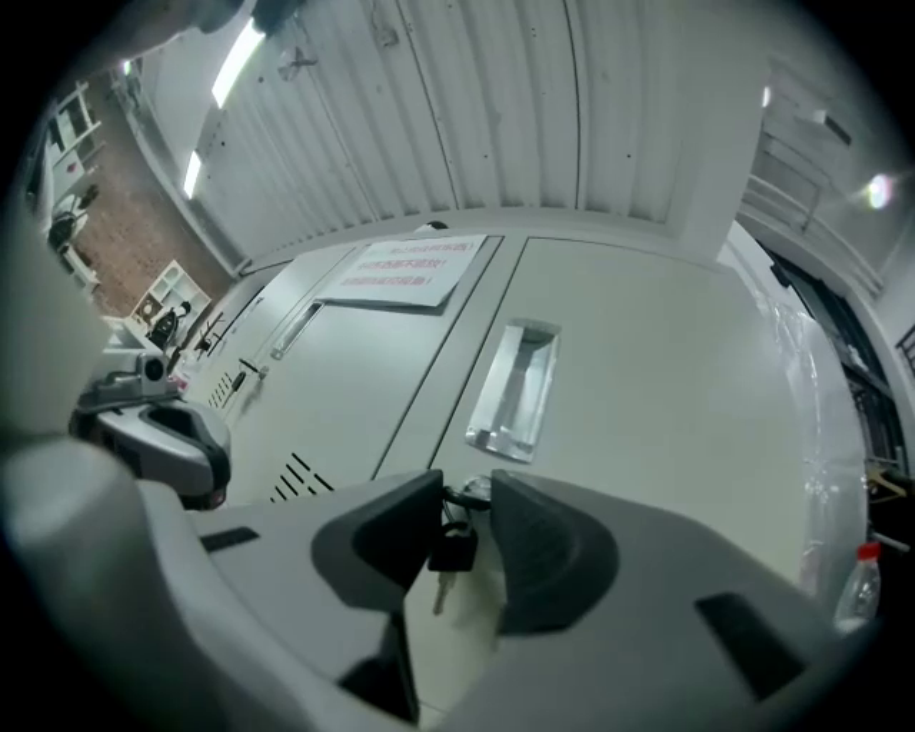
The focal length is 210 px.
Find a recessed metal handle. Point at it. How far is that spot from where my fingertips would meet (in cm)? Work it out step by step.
Where the fingertips would meet: at (450, 465), depth ≈ 10.7 cm
Recessed metal handle: at (506, 421), depth ≈ 12.7 cm
Ahead = object depth - fingertip depth = 12.7 - 10.7 = 2.0 cm
Right of the fingertips ≈ 3.3 cm
Down from the fingertips ≈ -1.9 cm
Distance = √(ahead² + right² + down²) = √(2.0² + 3.3² + (-1.9)²) = 4.3 cm
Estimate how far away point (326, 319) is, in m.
0.238
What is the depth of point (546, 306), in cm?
17.1
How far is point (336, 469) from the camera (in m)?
0.131
